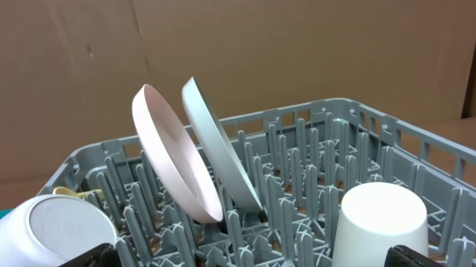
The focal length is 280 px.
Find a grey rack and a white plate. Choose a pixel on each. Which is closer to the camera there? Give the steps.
Grey rack: pixel (350, 160), depth ≈ 34.8 cm
White plate: pixel (210, 133), depth ≈ 26.8 cm
Depths: 26.8 < 34.8
Answer: white plate
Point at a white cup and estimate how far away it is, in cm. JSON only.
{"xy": [382, 213], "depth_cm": 19.8}
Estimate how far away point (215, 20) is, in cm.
52.8
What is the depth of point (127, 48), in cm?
53.6
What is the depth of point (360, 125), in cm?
50.1
